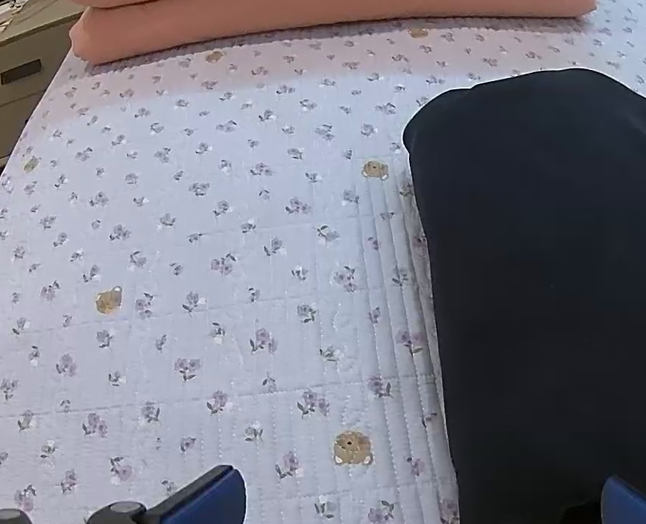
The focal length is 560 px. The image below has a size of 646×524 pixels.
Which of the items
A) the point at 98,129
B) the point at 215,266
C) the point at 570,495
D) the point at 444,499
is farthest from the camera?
the point at 98,129

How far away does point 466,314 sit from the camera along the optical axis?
25.1 cm

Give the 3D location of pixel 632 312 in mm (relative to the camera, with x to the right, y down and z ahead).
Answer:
(147, 21, 236)

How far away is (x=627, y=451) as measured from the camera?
19.5cm

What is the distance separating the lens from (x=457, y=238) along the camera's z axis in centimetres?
28.2

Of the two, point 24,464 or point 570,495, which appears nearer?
point 570,495

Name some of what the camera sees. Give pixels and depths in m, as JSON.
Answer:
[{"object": "bedside table", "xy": [1, 67], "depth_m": 0.974}, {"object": "dark navy garment", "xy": [612, 291], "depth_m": 0.245}, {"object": "floral bedspread", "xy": [187, 277], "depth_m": 0.378}]

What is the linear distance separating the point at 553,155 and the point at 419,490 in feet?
0.70

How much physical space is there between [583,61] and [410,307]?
381 millimetres

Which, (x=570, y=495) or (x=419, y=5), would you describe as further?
(x=419, y=5)

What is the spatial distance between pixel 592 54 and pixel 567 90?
0.769 ft

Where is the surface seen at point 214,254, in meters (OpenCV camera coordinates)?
(-0.077, -0.007, 0.389)

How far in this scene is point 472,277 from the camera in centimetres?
26.5

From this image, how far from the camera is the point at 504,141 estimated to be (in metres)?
0.33

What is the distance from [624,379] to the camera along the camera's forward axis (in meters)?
0.21

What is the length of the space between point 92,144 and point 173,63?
0.456 feet

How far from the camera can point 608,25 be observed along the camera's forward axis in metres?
0.58

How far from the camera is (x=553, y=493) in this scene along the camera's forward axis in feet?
0.64
